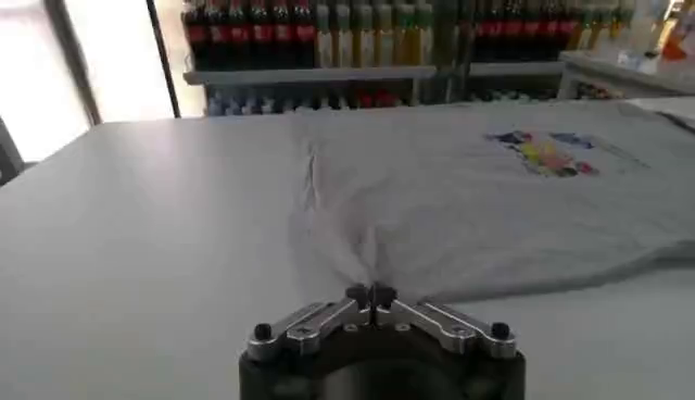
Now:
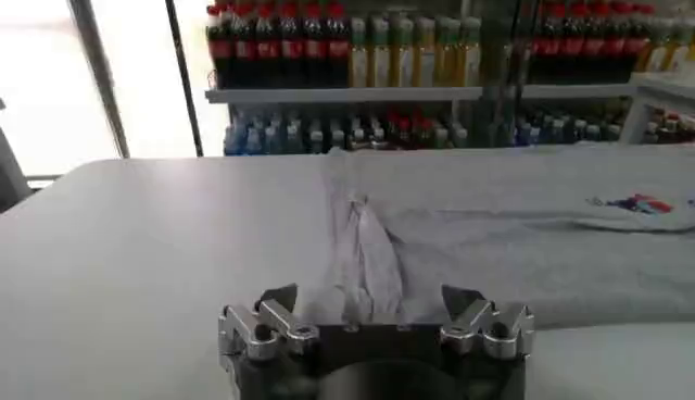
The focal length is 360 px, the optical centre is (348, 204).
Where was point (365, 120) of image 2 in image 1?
[333, 99]
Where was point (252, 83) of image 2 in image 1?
[227, 65]
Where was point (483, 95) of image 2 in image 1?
[437, 73]
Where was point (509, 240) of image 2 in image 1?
[420, 160]
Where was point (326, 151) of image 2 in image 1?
hidden
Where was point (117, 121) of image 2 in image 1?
[92, 103]
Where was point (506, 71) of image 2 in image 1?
[456, 51]
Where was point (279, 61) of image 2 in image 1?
[251, 44]
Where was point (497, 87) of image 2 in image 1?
[449, 66]
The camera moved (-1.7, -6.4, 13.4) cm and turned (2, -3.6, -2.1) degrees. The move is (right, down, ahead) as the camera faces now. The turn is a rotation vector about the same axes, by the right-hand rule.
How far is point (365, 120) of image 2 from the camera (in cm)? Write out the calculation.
Match in image 1: (333, 99)
Lens distortion: small
Without the rotation = (333, 99) rotated by (-2, 3.6, 2.1) degrees = (359, 112)
Disparity in y = 112 - 120 = -8 px, too small to triangulate
Depth ≈ 134.8 cm
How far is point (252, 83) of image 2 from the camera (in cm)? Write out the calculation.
Match in image 1: (227, 65)
Lens distortion: small
Without the rotation = (227, 65) rotated by (-2, 3.6, 2.1) degrees = (258, 78)
Disparity in x = 258 - 252 = 6 px, too small to triangulate
Depth ≈ 113.2 cm
